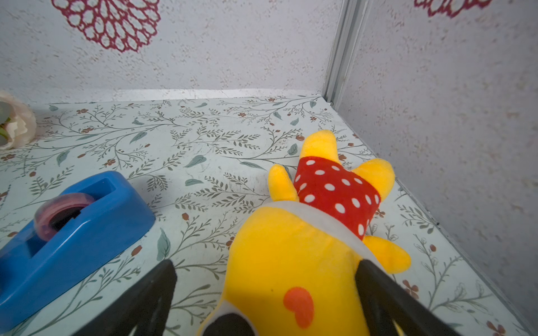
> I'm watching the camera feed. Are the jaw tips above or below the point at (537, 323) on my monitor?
Above.
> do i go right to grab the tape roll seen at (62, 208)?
No.
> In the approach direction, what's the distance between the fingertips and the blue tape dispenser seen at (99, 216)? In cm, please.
5.6 centimeters.
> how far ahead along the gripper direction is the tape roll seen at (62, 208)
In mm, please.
54 millimeters.
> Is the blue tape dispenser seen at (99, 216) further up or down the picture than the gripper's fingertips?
Up.
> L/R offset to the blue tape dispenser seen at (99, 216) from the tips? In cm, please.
Left 13.7 centimeters.
